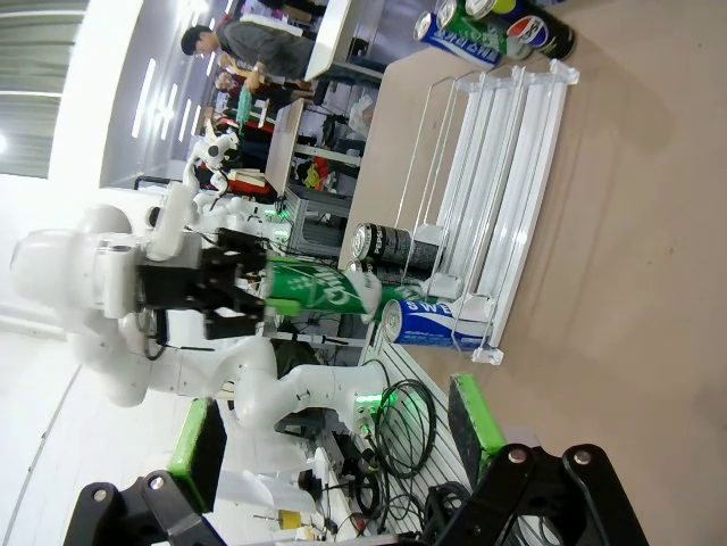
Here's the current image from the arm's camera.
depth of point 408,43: 3.121 meters
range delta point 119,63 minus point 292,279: 2.638 meters
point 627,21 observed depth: 0.330 meters
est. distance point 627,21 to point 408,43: 3.291 meters
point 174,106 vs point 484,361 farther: point 174,106
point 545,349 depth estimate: 0.429 meters
